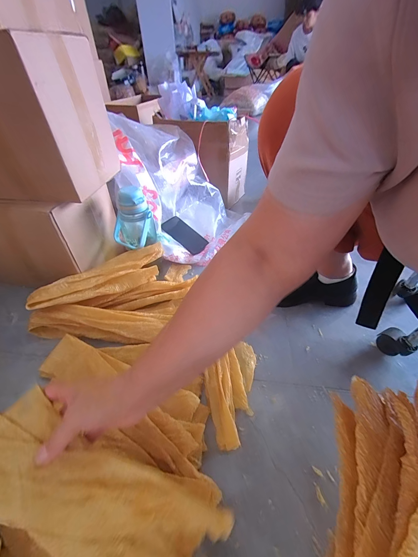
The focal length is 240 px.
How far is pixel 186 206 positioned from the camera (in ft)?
2.85

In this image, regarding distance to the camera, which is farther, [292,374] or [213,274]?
[292,374]

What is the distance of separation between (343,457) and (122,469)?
229 mm

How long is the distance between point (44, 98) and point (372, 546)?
26.20 inches

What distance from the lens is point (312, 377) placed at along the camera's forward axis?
1.635 ft

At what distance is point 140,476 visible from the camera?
0.893 ft

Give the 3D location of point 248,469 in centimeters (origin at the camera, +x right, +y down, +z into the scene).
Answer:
(6.3, 30.3, 38.4)

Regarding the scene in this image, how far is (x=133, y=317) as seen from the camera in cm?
55.9

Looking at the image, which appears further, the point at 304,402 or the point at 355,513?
the point at 304,402

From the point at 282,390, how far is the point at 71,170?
0.66m

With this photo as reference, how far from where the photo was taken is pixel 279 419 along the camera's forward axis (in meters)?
0.44

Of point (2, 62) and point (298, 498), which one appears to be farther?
point (2, 62)

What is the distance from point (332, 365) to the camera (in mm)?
517

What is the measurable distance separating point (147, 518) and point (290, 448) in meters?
0.25

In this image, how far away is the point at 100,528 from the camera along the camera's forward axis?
0.791 feet

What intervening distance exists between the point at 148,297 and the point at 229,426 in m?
0.34

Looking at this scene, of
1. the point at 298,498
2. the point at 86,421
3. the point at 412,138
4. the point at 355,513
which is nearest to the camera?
the point at 412,138

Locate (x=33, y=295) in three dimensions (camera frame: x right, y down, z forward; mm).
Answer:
(-398, 38, 547)

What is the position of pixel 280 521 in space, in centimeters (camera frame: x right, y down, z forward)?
(10.2, 34.7, 34.4)

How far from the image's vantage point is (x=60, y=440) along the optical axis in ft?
0.81

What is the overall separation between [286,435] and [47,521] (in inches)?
13.62

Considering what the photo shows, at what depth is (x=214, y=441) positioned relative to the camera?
0.41 metres

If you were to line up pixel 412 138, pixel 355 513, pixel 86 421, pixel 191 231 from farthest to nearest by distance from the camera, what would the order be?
pixel 191 231 > pixel 86 421 > pixel 355 513 > pixel 412 138
